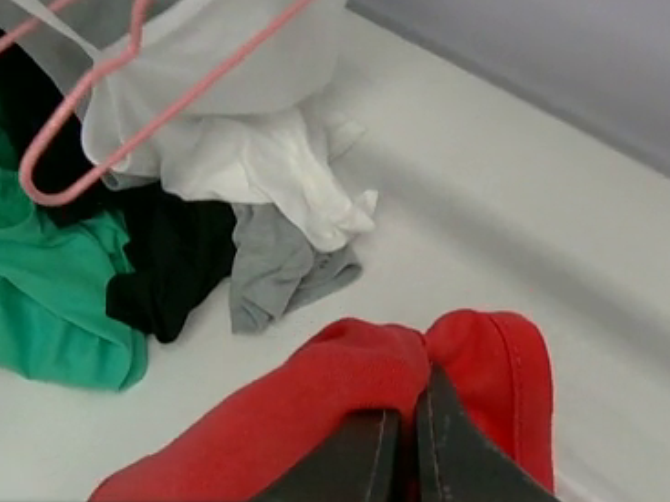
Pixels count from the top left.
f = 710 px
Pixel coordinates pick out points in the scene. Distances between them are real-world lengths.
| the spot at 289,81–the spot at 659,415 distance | 40.5 centimetres. |
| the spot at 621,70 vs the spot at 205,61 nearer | The spot at 205,61. |
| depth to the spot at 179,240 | 57.2 centimetres. |
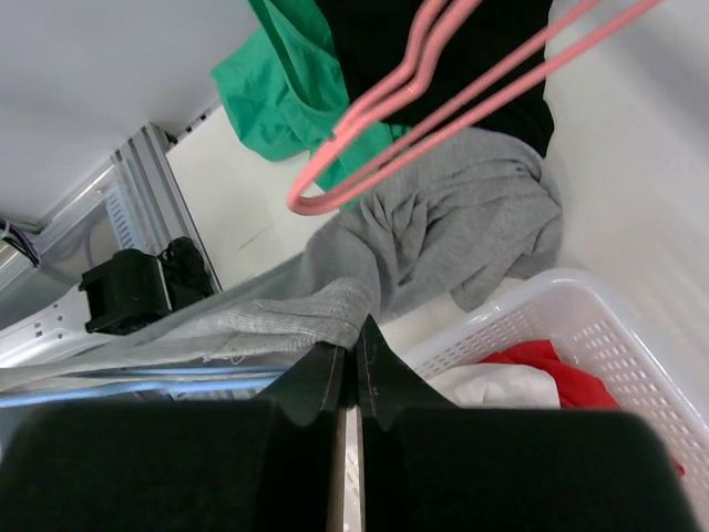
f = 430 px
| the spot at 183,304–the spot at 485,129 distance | 37.4 centimetres. |
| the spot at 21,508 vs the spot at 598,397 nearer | The spot at 21,508. |
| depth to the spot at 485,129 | 39.4 centimetres. |
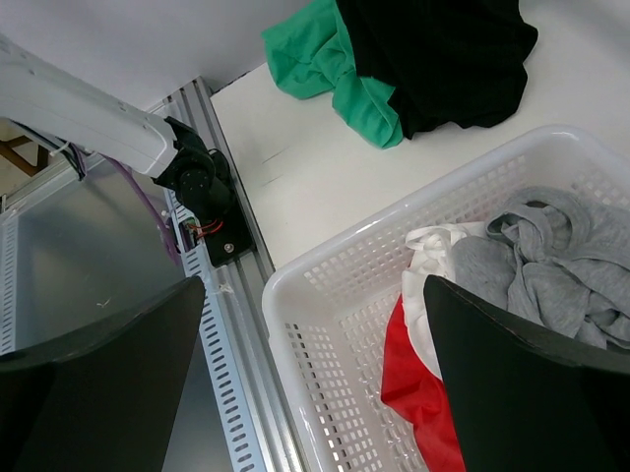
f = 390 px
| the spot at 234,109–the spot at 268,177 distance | 17.5 centimetres. |
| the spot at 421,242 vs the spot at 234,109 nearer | The spot at 421,242. |
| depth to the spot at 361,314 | 45.6 centimetres. |
